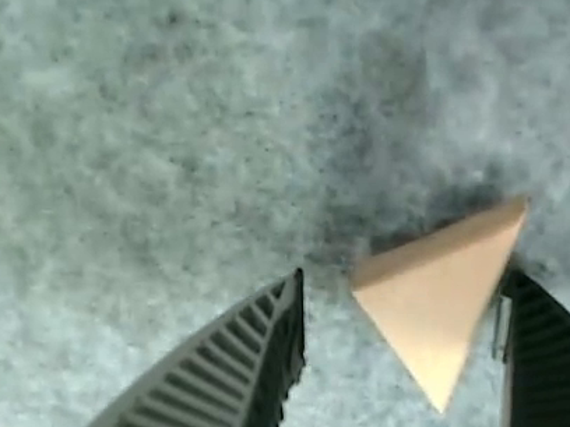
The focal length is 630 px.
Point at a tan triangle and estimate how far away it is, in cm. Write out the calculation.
Position in the image: (439, 297)
Endpoints: (369, 257), (486, 306)
Apparent size = sqrt((486 - 369)^2 + (306 - 257)^2) = 127 px
Real size: about 2.4 cm
Distance from the camera = focal length * real size / apparent size = 630 * 2.4 / 127 = 11.9 cm
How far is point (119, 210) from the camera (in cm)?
12.5
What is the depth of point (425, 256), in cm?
11.3
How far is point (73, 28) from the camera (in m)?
0.107
